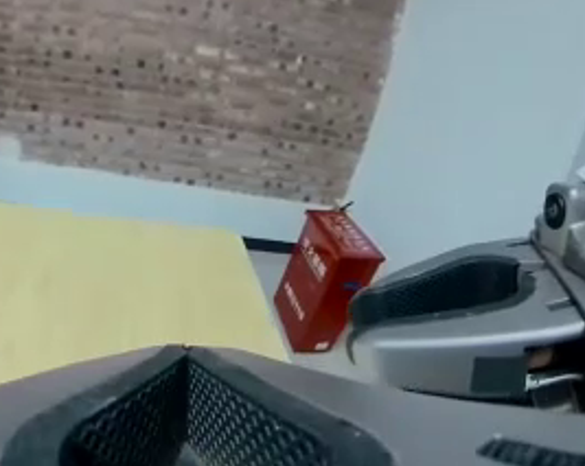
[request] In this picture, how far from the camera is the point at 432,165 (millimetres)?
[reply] 1489 millimetres
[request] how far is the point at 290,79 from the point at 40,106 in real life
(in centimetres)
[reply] 130 centimetres
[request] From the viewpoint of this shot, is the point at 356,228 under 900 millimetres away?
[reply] no
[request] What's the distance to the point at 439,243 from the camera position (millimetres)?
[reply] 1433 millimetres
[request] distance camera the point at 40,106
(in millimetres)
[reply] 1219 millimetres
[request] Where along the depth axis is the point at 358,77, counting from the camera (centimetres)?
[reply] 172 centimetres
